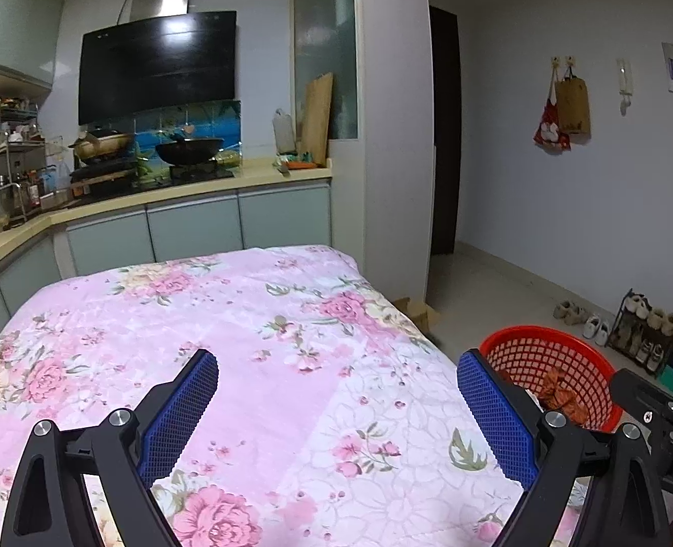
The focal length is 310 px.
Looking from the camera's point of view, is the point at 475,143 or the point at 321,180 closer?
the point at 321,180

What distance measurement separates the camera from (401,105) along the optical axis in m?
0.964

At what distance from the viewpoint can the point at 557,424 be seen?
0.200 feet

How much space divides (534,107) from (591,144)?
1.530 feet

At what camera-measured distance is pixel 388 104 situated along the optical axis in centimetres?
94.5

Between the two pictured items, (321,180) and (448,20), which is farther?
(448,20)

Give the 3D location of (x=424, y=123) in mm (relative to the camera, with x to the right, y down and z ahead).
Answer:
(322, -549, 1025)

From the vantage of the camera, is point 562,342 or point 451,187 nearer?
point 562,342

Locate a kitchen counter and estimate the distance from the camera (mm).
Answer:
(131,197), 945 mm

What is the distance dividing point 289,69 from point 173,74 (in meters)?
0.650

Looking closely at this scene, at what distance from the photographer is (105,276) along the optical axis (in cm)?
47.9

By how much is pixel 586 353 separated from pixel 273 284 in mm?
470

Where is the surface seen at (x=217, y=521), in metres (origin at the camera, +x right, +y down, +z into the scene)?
(-0.078, 0.166, 0.148)

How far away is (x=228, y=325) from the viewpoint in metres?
0.372

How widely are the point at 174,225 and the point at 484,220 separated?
2110 millimetres

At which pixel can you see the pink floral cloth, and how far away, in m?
(244, 364), 0.310 m

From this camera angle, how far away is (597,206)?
1318 millimetres

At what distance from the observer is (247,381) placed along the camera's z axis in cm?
28.6

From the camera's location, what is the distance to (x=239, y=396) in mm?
266
